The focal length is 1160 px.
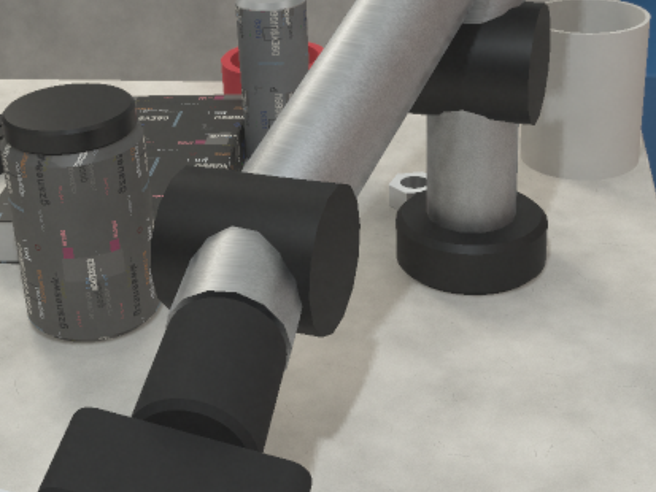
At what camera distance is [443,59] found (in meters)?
0.671

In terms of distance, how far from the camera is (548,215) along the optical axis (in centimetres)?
82.0

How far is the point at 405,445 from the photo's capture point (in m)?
0.605

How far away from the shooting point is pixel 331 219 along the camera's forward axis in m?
0.526

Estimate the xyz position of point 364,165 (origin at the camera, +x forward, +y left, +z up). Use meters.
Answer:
(0.566, -0.018, 0.039)

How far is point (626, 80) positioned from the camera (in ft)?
2.737

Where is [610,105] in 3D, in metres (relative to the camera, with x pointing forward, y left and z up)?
(0.839, -0.199, 0.100)

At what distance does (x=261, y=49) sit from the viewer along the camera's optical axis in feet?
2.792

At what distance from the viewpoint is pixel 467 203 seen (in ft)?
2.355

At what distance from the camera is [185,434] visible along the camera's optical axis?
17.02 inches
